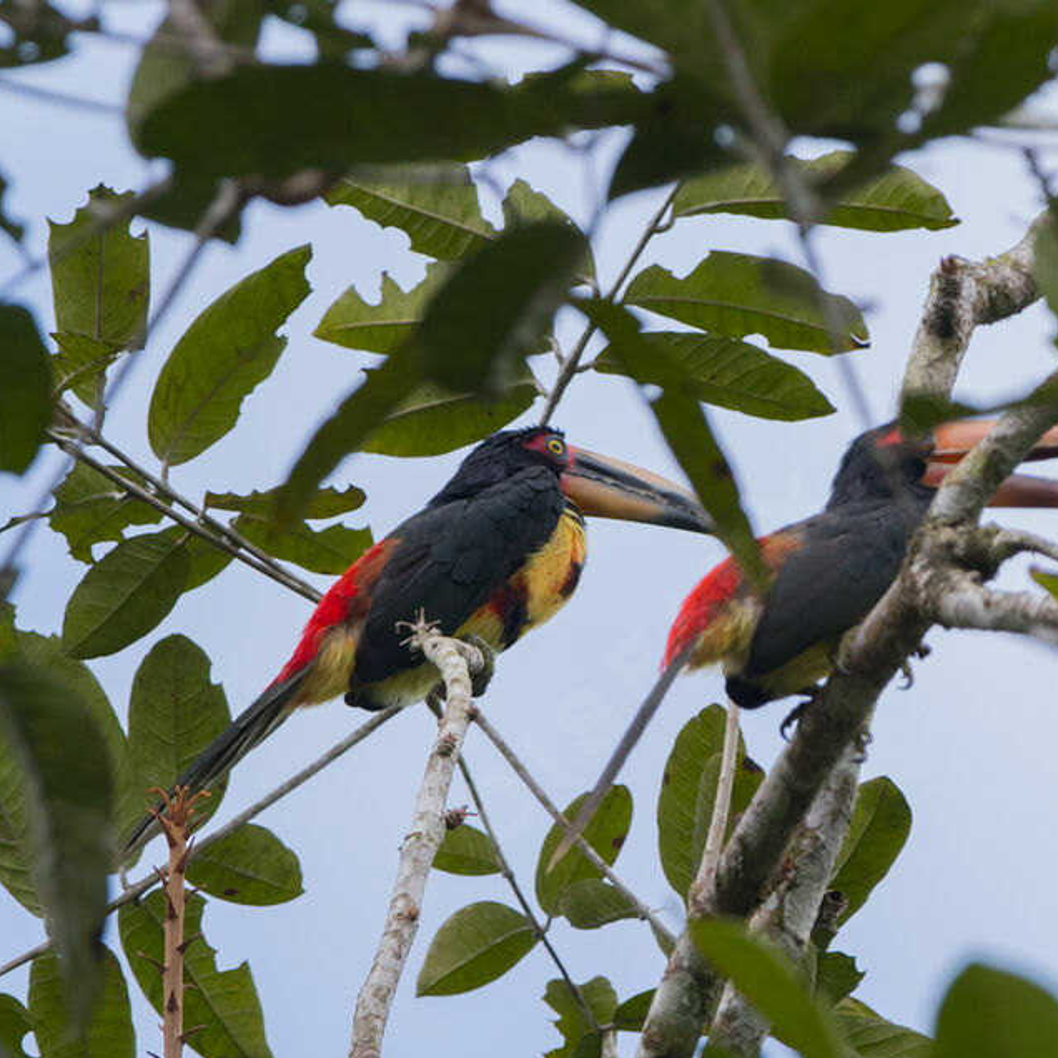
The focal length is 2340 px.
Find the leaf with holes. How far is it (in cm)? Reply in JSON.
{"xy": [752, 301], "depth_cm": 114.1}
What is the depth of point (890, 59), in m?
0.632
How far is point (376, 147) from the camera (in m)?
0.646
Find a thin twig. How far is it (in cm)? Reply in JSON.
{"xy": [200, 847], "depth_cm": 109.7}
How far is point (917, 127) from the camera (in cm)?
64.4
